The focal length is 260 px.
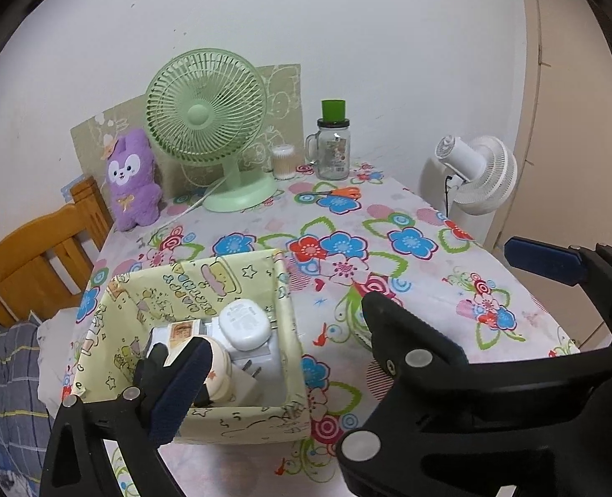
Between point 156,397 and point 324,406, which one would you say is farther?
point 324,406

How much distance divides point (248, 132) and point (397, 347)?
0.421 metres

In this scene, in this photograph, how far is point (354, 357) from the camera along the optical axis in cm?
24.7

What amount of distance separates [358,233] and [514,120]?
1.151 m

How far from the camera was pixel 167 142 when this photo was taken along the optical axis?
14.64 inches

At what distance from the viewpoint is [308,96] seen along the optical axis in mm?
578

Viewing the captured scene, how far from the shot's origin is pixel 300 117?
606mm

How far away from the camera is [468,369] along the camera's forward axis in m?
0.048

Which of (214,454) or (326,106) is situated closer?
(214,454)

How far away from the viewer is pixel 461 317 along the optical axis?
0.269 meters

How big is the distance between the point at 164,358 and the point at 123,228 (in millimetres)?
417

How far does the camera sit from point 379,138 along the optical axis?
2.342 feet

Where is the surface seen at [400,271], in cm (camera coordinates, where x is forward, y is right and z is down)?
(34.0, 13.2, 3.2)

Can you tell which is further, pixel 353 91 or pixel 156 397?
pixel 353 91

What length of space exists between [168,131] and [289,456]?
47.6cm

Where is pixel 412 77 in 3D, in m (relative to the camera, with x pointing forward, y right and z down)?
(0.609, 0.318, -0.533)

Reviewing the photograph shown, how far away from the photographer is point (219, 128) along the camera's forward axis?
365mm
